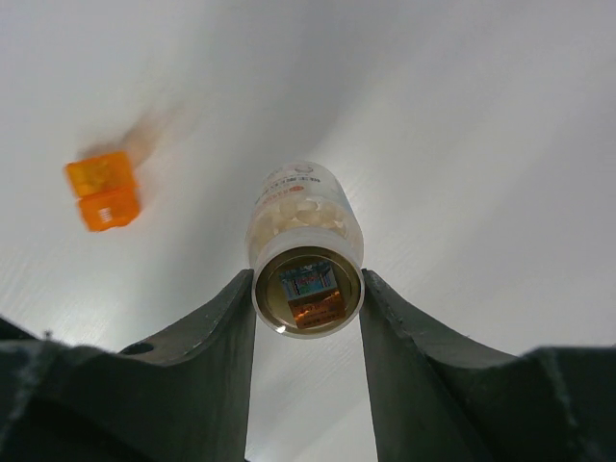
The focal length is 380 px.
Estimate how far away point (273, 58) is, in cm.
28.9
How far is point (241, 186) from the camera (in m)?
0.321
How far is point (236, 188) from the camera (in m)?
0.322
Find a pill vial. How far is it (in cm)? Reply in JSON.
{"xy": [304, 240], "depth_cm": 12.8}
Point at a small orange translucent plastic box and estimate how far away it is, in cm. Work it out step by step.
Position in the image: (101, 180)
Edge pixels: (95, 157), (116, 225)
Size in the image = √((116 - 95)² + (225 - 157)²) = 71 px
Physical size ≈ 5.6 cm
Distance = focal length · physical size / size in the image = 380 · 5.6 / 71 = 30.0 cm
